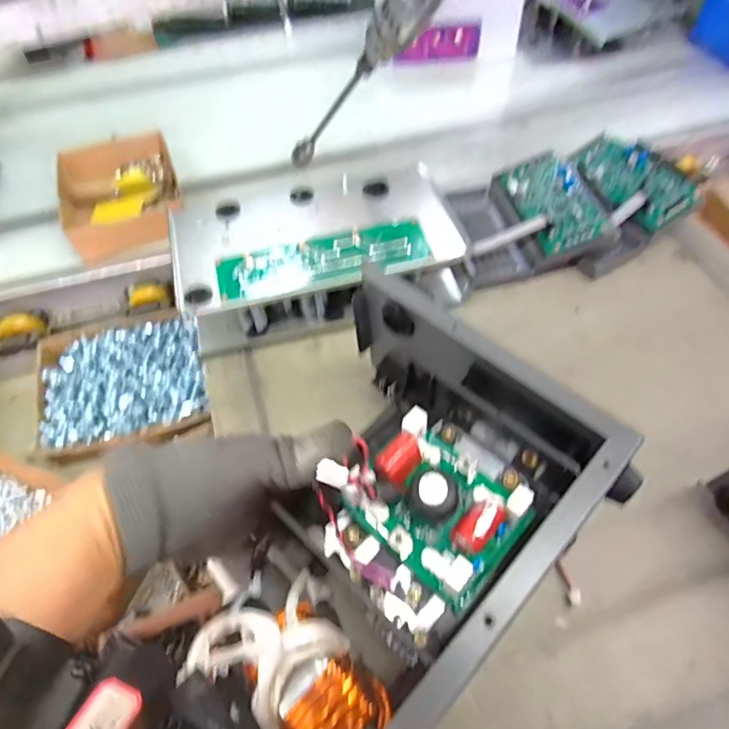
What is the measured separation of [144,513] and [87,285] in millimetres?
468

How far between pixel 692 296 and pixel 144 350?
0.60 meters

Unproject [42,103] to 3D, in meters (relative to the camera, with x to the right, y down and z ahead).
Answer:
(-0.518, -0.418, 0.805)

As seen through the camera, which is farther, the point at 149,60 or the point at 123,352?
the point at 149,60

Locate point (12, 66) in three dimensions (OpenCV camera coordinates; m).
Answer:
(-0.637, -0.537, 0.907)

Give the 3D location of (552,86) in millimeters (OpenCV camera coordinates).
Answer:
(313, -461, 829)

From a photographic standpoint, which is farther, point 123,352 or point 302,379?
point 123,352

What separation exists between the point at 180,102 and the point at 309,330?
2.065 feet

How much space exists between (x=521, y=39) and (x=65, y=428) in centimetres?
87.9

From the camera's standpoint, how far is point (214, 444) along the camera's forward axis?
0.24 m

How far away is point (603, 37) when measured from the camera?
78.2cm

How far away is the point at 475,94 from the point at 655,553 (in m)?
0.79

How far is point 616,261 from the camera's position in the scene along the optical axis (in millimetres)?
547

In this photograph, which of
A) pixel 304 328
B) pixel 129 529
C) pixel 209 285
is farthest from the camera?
pixel 304 328

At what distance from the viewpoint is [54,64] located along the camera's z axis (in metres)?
0.92

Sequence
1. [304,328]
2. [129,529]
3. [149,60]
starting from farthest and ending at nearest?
[149,60], [304,328], [129,529]

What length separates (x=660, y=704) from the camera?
1.042 feet

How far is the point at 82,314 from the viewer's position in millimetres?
597

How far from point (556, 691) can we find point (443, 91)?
884 millimetres

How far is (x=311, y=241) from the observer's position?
1.591 feet

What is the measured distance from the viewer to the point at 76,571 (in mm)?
203

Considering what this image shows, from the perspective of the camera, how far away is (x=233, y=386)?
0.48 metres

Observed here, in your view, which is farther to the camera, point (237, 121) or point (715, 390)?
point (237, 121)
